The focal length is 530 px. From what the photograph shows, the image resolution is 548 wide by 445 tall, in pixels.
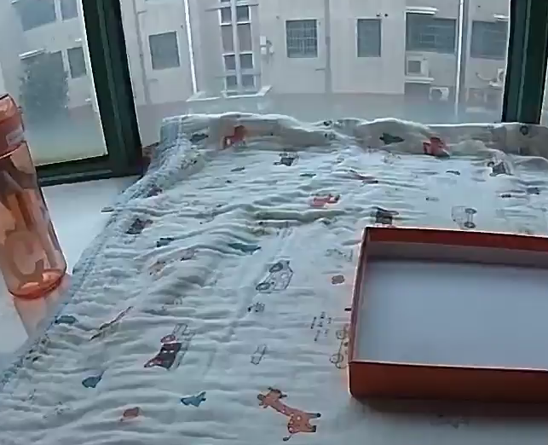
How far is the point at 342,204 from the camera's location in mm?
592

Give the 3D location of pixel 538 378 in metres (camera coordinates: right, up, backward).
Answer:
(0.170, -0.094, -0.296)

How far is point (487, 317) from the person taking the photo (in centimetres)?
39.6

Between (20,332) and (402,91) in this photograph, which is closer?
(20,332)

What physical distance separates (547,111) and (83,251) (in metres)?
0.671

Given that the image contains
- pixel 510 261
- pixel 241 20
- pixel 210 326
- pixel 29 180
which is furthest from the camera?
pixel 241 20

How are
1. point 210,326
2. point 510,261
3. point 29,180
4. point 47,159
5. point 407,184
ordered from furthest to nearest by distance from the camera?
point 47,159 → point 407,184 → point 29,180 → point 510,261 → point 210,326

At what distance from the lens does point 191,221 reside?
0.595 meters

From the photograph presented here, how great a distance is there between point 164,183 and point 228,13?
27.4 centimetres

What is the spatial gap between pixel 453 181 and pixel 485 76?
0.644 feet

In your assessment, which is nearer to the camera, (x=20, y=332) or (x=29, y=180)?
(x=20, y=332)

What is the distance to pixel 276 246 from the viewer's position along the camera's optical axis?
0.531 m

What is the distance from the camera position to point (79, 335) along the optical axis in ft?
1.432

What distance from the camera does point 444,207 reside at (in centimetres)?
57.5

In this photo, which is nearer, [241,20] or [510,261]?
[510,261]

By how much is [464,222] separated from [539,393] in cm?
26.7

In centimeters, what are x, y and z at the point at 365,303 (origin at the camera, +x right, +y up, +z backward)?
(7.6, -6.6, -42.7)

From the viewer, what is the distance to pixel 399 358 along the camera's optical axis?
1.188 feet

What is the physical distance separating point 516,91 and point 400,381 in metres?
0.535

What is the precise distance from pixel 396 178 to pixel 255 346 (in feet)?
1.106

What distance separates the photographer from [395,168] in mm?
670

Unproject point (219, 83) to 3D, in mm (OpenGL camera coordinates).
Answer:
(-86, 217, -787)

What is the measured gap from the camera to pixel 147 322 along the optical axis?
437 millimetres
